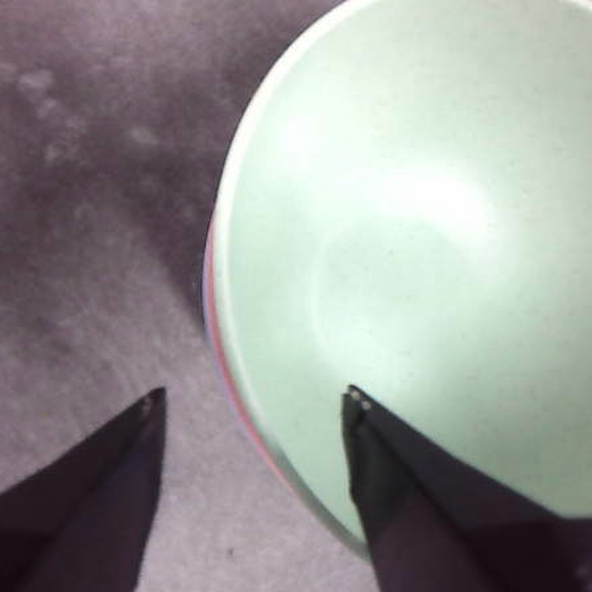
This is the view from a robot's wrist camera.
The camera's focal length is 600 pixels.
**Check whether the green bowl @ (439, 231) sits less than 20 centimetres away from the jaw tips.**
yes

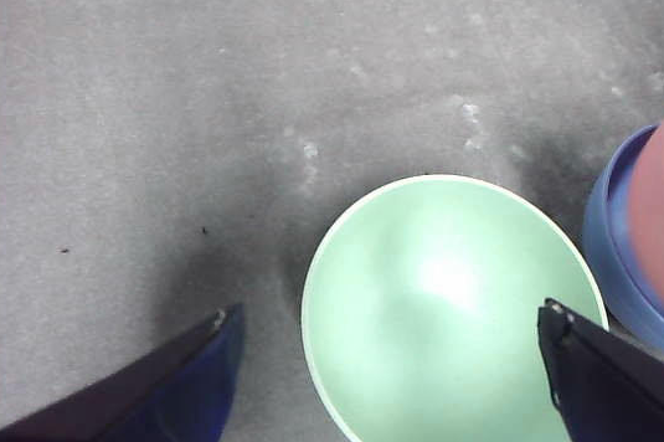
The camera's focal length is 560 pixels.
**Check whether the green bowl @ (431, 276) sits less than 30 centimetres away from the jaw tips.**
yes

